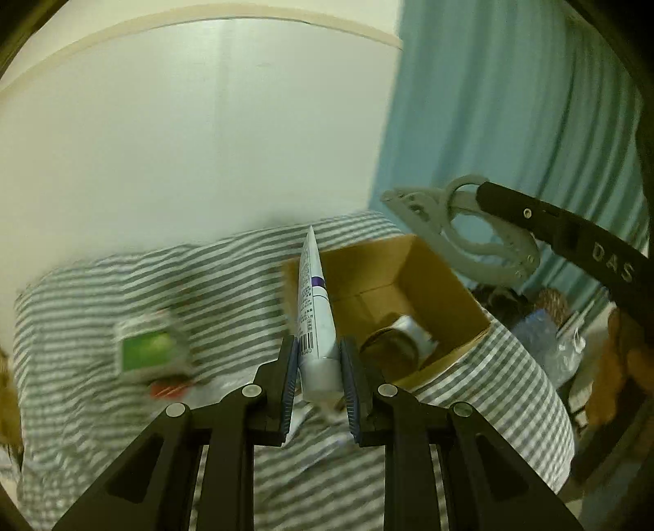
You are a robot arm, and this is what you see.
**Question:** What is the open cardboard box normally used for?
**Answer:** It is normally used for storing or carrying things.

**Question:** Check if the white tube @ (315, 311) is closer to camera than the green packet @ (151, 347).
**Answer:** Yep.

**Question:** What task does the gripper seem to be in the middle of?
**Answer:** It seems to be moving an item into or out of an open box.

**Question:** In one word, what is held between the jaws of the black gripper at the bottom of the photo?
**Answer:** Tube

